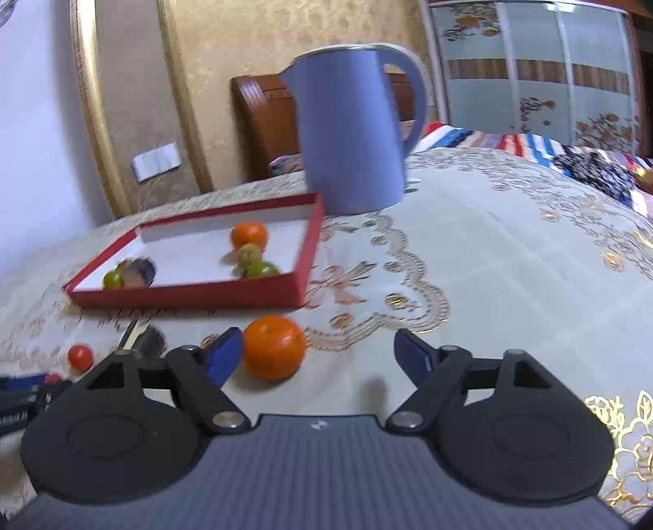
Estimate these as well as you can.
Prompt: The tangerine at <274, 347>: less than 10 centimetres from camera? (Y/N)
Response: N.

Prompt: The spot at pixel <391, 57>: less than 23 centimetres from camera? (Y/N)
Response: N.

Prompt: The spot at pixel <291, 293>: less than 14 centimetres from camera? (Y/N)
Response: N.

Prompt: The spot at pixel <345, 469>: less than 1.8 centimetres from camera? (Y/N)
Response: N.

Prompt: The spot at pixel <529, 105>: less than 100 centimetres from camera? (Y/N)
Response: N.

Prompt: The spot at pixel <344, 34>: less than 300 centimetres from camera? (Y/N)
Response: Y.

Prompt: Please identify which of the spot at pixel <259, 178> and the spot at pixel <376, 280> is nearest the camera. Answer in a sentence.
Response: Pretty sure it's the spot at pixel <376, 280>.

